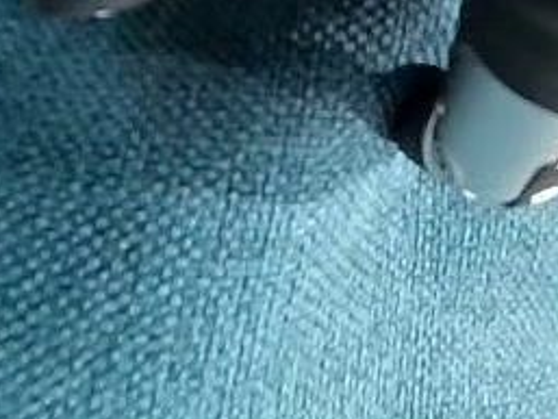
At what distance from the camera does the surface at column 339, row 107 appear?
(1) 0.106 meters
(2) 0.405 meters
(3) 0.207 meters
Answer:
(1)
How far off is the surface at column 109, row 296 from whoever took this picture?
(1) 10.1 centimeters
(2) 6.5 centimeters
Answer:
(1)
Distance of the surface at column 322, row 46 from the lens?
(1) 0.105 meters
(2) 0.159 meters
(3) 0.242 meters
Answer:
(1)
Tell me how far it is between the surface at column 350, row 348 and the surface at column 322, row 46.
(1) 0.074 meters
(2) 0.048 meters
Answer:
(2)
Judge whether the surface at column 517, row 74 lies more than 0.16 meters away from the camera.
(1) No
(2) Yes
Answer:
(1)
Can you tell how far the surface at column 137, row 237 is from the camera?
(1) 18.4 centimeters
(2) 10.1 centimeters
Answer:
(2)
